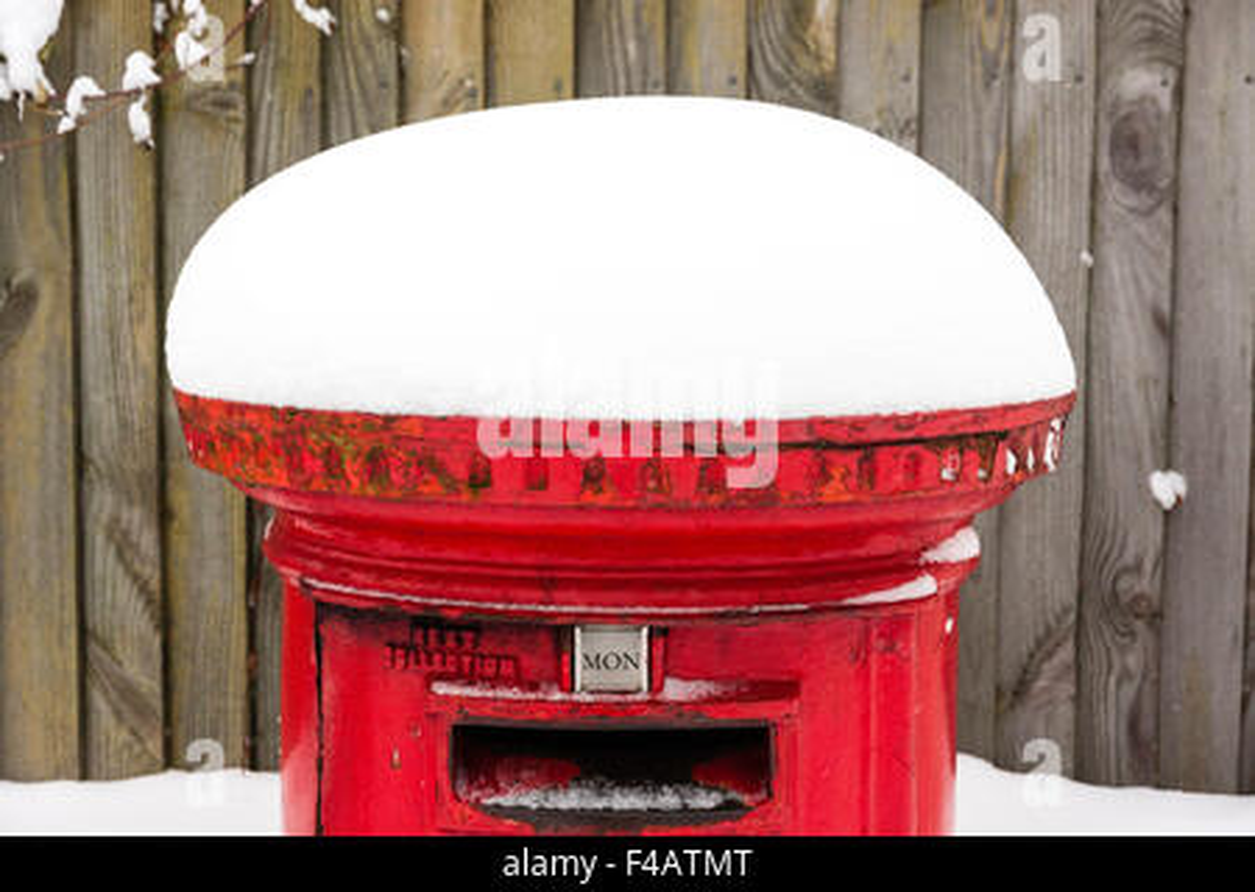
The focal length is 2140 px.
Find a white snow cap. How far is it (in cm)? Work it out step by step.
Pixel: (612, 274)
Opposite edges: (185, 274), (1030, 274)
Apparent size = 1030 − 185 = 845 px
Real size ≈ 55.7 cm
Depth = focal length × real size / apparent size = 2140 × 55.7 / 845 = 141.1 cm
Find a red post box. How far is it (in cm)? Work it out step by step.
Pixel: (614, 570)
Opposite edges: (271, 553), (957, 578)
Apparent size = √((957 − 271)² + (578 − 553)²) = 686 px
Real size ≈ 46.1 cm
Depth = focal length × real size / apparent size = 2140 × 46.1 / 686 = 143.8 cm
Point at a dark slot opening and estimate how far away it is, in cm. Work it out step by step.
Pixel: (612, 773)
Opposite edges: (453, 770), (771, 770)
Apparent size = 771 − 453 = 318 px
Real size ≈ 22.4 cm
Depth = focal length × real size / apparent size = 2140 × 22.4 / 318 = 150.7 cm
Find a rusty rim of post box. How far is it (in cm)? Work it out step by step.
Pixel: (620, 511)
Opposite edges: (210, 469), (1055, 461)
Apparent size = √((1055 − 210)² + (469 − 461)²) = 845 px
Real size ≈ 55.8 cm
Depth = focal length × real size / apparent size = 2140 × 55.8 / 845 = 141.3 cm
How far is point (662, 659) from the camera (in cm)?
142.7
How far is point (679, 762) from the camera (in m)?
1.55
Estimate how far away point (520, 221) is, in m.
1.41
